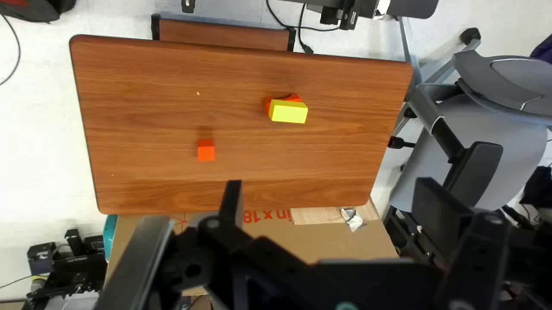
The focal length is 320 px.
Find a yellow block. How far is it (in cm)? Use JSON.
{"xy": [288, 111], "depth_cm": 55.0}
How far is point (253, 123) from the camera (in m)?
0.594
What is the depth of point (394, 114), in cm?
64.8
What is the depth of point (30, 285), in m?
1.649
